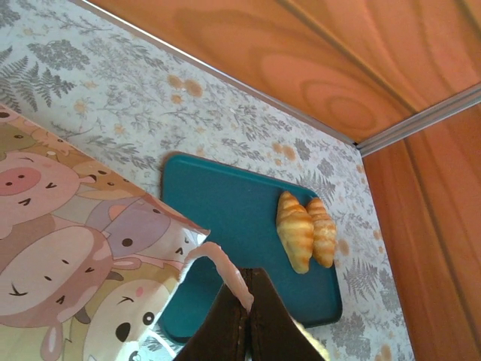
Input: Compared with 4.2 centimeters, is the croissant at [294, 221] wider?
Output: yes
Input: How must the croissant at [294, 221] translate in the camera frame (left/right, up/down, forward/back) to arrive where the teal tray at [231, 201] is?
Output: 11.3 centimeters left, then 3.8 centimeters up, then 1.8 centimeters back
